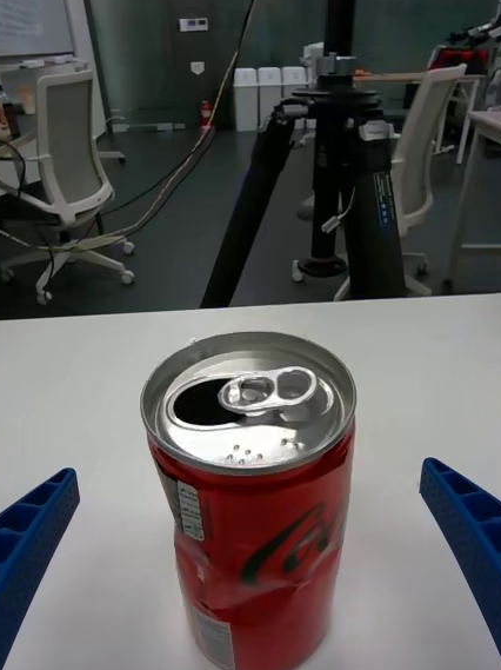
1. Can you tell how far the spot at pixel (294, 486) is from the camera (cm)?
roughly 9.7 cm
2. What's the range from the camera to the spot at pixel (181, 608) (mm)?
roughly 167 mm
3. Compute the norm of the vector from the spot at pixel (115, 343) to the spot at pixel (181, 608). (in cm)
roughly 19.6 cm
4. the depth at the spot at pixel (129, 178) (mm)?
roughly 4169 mm
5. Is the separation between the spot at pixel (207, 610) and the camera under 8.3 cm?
nope
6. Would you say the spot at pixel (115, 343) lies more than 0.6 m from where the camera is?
nope
